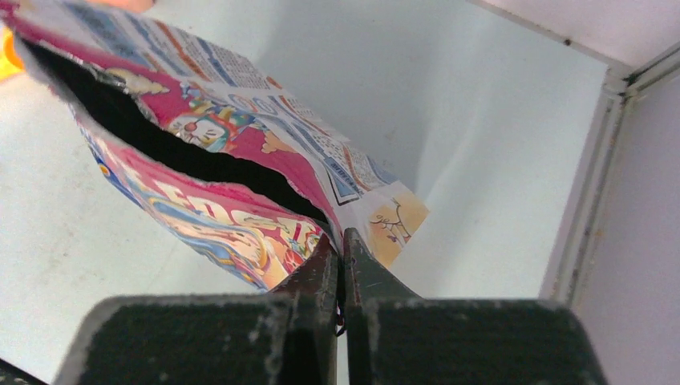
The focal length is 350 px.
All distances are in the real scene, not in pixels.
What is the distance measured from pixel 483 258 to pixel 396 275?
0.113 m

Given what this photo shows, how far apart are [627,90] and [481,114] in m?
0.262

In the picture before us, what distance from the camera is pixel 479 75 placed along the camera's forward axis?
503 mm

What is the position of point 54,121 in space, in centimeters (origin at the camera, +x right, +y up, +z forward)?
(-37.3, 9.3, 44.1)

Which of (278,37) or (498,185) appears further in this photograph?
(278,37)

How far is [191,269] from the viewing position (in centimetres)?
40.7

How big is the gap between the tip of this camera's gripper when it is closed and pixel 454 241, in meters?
0.323

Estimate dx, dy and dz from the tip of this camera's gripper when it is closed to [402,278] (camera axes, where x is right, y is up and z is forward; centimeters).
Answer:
(7.4, -8.6, 27.1)

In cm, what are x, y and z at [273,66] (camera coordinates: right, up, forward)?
(-9.7, 17.8, 48.3)

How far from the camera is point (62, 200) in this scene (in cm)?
41.7

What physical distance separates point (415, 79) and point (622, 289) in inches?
14.74

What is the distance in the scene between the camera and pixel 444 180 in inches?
17.97

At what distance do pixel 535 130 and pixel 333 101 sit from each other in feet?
0.947

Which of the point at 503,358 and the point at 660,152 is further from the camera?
the point at 660,152

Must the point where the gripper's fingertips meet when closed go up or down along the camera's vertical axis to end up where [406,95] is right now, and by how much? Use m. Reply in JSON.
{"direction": "up", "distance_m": 0.156}

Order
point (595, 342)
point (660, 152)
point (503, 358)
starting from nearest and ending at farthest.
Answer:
point (503, 358)
point (595, 342)
point (660, 152)

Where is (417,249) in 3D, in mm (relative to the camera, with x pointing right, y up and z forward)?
(93, -71, 431)

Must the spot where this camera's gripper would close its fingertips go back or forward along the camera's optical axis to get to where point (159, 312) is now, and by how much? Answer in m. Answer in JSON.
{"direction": "back", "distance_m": 0.116}

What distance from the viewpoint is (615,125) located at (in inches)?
20.23

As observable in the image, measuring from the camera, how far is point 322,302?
2.88 inches

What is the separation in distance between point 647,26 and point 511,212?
0.331m

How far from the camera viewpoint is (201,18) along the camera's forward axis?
0.496 metres

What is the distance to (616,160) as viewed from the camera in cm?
50.9

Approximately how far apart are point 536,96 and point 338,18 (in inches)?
12.34

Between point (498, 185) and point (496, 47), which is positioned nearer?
point (498, 185)

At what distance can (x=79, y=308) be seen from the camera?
1.270ft

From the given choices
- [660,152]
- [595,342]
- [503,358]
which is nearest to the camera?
[503,358]
